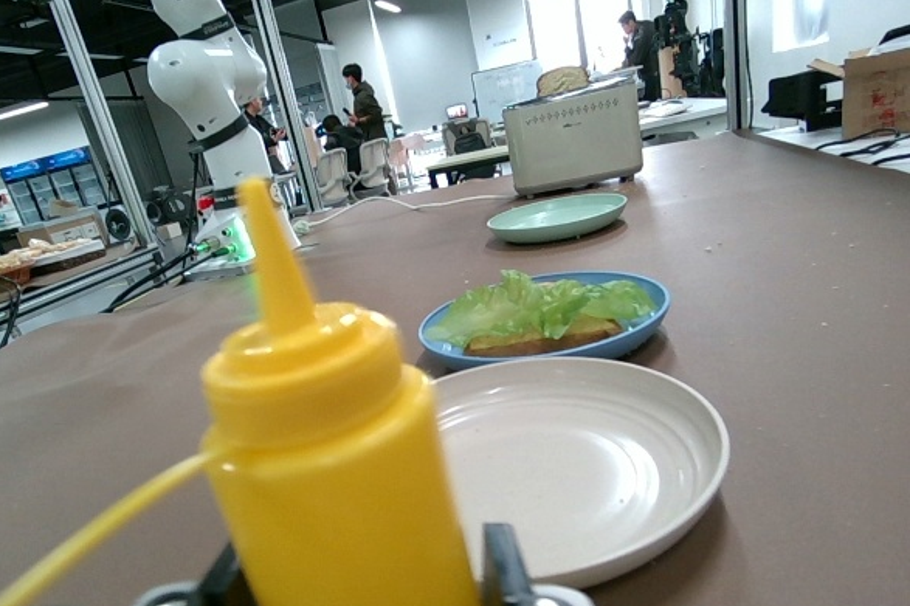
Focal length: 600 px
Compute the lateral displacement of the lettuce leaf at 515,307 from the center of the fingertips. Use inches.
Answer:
3.5 right
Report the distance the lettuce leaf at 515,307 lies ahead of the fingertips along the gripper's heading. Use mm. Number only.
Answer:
306
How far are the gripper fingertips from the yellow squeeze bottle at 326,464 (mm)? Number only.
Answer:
78
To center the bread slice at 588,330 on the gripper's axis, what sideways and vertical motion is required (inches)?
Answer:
5.3 right, 1.2 up
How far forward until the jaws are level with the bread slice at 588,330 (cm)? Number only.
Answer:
27.1
